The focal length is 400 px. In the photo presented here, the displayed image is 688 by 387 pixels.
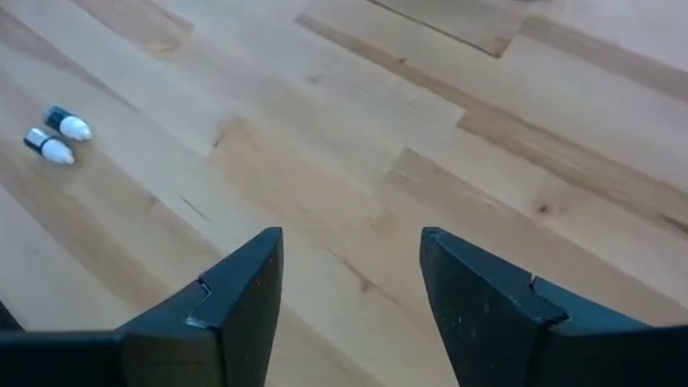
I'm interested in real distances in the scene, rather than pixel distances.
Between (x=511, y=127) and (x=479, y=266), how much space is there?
214mm

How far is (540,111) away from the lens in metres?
0.270

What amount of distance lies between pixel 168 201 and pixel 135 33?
6.61 inches

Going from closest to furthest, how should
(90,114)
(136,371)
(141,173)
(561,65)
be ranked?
(136,371)
(561,65)
(141,173)
(90,114)

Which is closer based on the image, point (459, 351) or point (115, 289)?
point (459, 351)

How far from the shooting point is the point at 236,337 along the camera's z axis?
65 mm

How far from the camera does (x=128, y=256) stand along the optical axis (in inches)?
11.69

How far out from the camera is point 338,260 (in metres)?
0.269

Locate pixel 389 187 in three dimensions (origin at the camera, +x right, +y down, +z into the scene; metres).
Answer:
(0.030, -0.004, 0.275)

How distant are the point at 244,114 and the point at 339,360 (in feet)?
0.624

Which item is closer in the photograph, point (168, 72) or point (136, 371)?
point (136, 371)

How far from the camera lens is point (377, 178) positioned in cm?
27.8

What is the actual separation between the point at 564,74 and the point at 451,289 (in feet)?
0.796

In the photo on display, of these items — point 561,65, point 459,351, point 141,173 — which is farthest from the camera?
point 141,173

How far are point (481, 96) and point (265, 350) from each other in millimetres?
244

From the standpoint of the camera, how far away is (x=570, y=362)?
5.6cm

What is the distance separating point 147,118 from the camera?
0.325 m

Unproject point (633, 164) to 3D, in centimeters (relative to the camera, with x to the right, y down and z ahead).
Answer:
(17.6, -1.8, 25.3)

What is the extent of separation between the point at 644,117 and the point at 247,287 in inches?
11.19

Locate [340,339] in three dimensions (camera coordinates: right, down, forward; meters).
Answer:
(-0.002, 0.092, 0.257)

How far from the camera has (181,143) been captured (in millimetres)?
313

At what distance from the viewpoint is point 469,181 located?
267 mm
